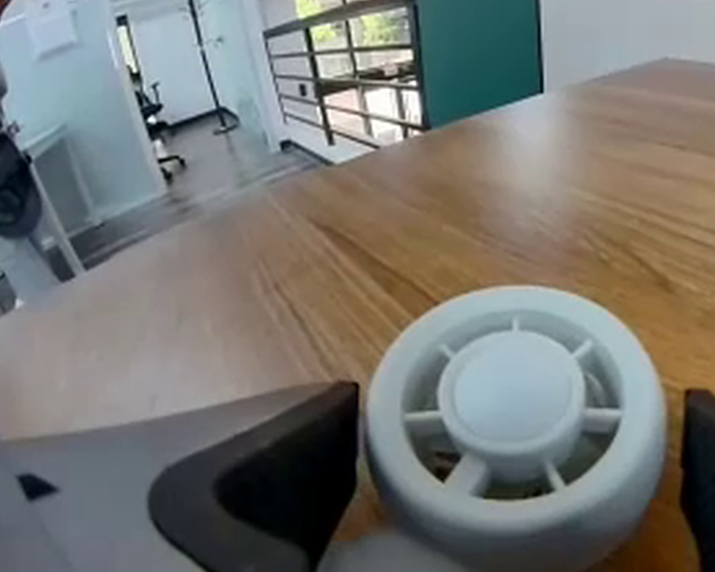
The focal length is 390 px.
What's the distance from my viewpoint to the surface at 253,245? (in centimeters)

About 26.2 cm

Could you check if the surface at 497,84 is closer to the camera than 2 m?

Yes

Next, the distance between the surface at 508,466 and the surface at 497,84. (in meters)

About 1.151 m

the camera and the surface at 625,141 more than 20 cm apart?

Yes

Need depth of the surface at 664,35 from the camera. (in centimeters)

About 47.7 cm

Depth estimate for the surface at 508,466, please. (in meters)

About 0.083 m

